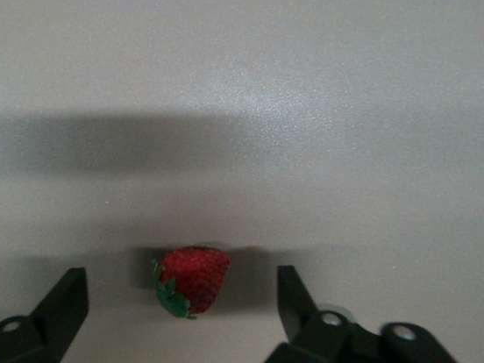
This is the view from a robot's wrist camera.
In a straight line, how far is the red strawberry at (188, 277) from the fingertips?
1.3 centimetres.
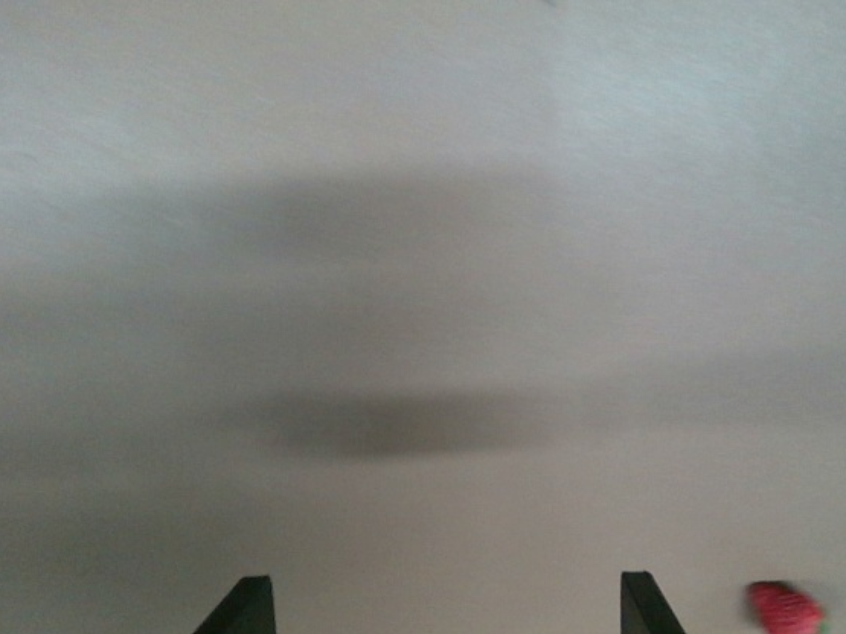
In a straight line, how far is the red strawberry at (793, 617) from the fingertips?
23.0 centimetres.
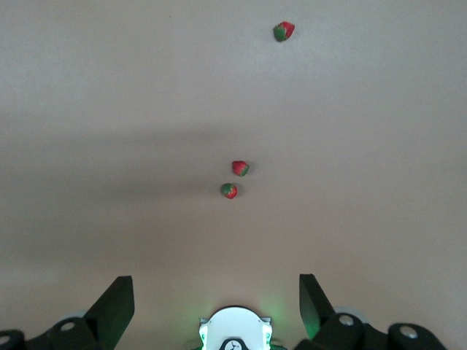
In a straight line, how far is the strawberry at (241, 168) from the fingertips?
43.3 centimetres.
